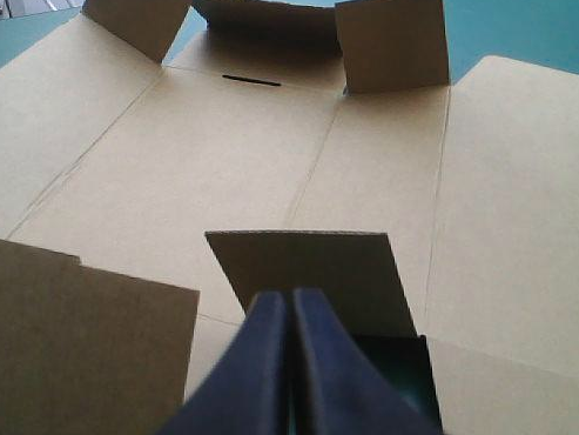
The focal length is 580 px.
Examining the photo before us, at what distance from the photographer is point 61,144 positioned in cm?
47.4

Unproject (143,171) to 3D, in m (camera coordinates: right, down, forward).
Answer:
(-0.115, -0.037, 0.458)

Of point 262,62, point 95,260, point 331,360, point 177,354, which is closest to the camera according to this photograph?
point 331,360

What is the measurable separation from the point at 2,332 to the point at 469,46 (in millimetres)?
530

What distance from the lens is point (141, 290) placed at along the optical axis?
25.3 cm

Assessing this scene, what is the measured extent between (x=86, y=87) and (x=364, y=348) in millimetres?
341

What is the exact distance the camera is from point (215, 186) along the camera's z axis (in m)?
0.444

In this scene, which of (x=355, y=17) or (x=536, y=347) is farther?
(x=355, y=17)

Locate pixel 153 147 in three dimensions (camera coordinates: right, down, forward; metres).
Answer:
(-0.114, -0.059, 0.483)

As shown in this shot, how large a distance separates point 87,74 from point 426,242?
33.4 cm

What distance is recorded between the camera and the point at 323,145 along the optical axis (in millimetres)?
484

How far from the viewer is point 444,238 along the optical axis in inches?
15.68

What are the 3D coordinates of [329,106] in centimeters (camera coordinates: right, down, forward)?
(3.7, -10.2, 52.9)

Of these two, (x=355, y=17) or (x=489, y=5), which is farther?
(x=489, y=5)

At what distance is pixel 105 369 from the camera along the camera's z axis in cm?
26.4

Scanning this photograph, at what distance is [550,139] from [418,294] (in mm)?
215

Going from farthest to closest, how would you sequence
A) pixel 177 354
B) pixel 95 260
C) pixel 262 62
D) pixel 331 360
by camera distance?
pixel 262 62
pixel 95 260
pixel 177 354
pixel 331 360

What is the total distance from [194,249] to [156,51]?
25.4 cm

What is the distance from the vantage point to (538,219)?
1.353 ft

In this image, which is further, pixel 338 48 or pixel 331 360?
pixel 338 48

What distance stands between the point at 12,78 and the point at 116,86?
88 millimetres

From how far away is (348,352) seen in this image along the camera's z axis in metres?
0.093

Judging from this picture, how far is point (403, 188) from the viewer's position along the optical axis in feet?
1.440
